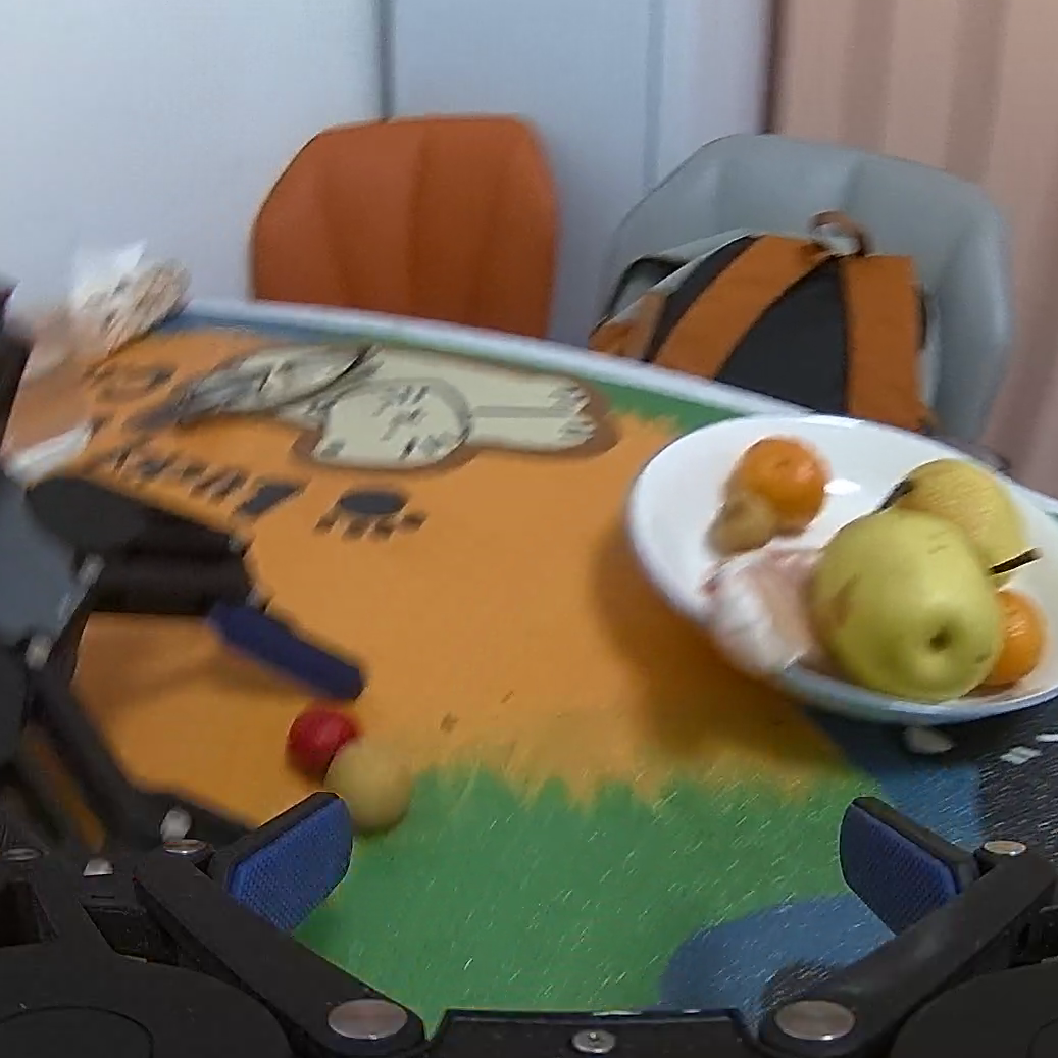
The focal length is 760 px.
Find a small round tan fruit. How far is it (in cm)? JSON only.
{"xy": [369, 779], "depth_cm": 21.3}
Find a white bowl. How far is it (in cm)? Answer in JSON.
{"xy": [675, 498], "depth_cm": 32.4}
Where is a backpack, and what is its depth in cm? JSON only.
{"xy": [823, 323], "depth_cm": 66.7}
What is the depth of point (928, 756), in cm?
25.4
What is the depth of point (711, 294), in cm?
70.3
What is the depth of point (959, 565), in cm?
21.5
